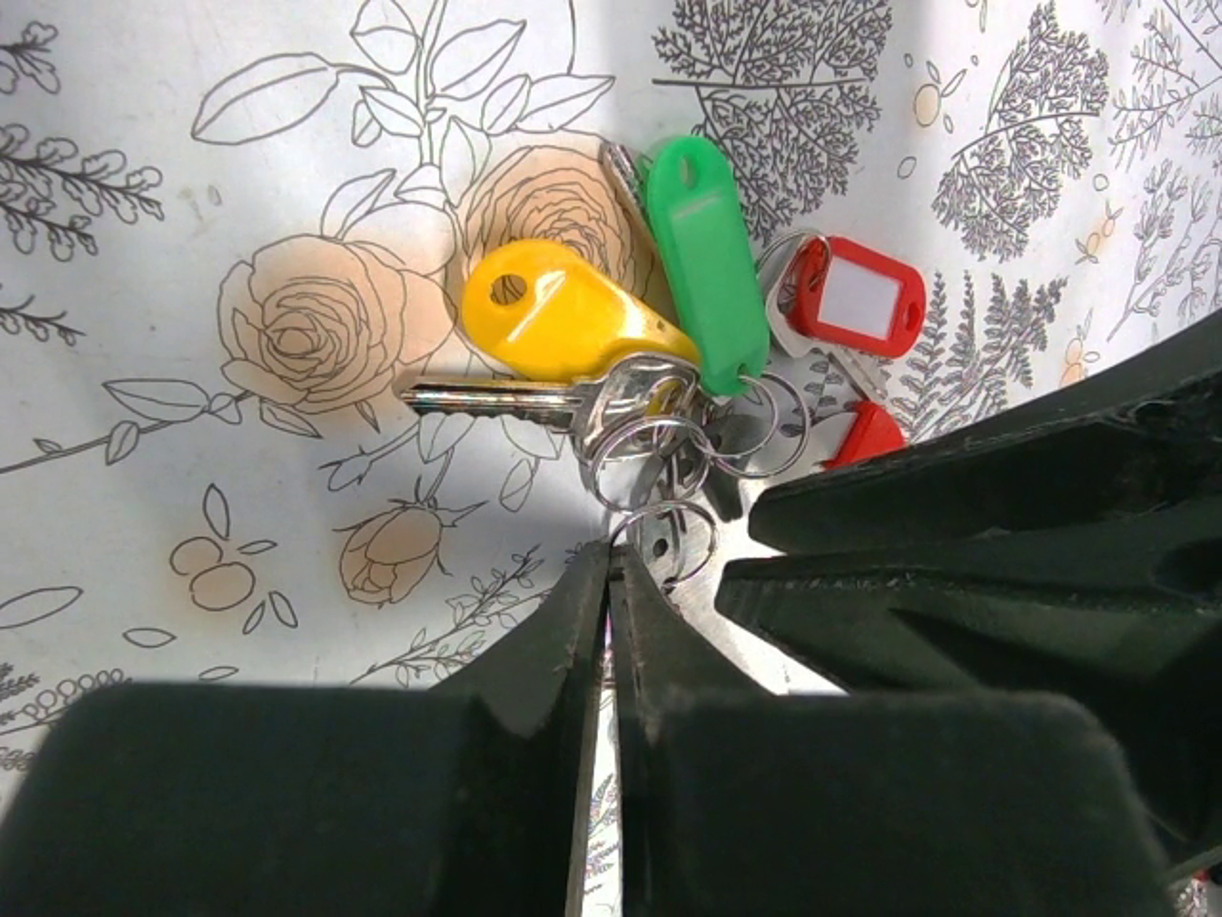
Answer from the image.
1. What is the longest measurement of the green oblong plastic tag at pixel (697, 258)?
1.9 inches.
2. What distance separates the green oblong plastic tag at pixel (697, 258) from the yellow teardrop plastic tag at pixel (554, 318)?
1.2 inches.
3. Depth reading at the green oblong plastic tag at pixel (697, 258)?
5.2 inches.
